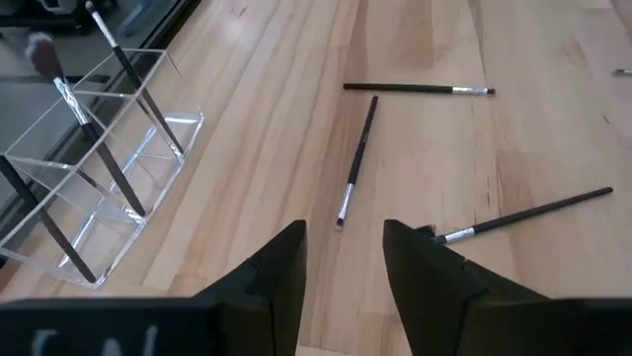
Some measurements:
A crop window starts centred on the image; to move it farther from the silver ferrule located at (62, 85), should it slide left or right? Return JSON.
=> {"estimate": "right"}
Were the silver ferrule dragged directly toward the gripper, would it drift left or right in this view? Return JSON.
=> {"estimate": "right"}
